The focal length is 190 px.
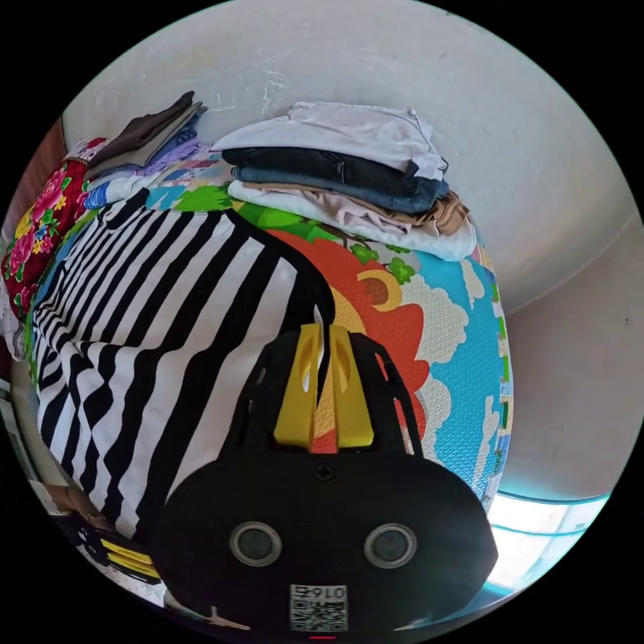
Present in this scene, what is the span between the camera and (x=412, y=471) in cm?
4.4

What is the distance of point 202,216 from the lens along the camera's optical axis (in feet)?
1.074

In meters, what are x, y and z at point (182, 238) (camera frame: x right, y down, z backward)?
(-0.297, -0.187, -0.303)

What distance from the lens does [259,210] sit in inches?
14.50

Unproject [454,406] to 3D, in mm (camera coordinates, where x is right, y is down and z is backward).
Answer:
(211, 126, -251)

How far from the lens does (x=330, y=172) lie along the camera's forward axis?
260 millimetres

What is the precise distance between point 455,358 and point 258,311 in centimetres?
33.1

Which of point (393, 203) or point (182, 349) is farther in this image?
point (393, 203)

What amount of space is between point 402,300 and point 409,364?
114 millimetres

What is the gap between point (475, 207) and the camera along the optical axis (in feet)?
1.860

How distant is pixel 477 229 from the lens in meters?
0.483

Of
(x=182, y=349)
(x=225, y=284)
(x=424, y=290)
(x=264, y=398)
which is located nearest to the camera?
(x=264, y=398)

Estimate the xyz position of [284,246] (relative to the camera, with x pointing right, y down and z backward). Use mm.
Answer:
(-72, -144, -312)

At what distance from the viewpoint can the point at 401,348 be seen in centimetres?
27.9

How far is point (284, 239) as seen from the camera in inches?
13.54

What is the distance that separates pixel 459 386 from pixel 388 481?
1.021 feet

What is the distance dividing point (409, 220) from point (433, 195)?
0.220ft

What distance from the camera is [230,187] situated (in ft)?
1.137

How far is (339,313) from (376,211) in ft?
0.697

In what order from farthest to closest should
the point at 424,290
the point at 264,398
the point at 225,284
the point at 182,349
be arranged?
the point at 424,290 → the point at 225,284 → the point at 182,349 → the point at 264,398

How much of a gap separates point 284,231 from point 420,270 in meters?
0.290

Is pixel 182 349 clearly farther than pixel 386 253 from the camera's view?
No
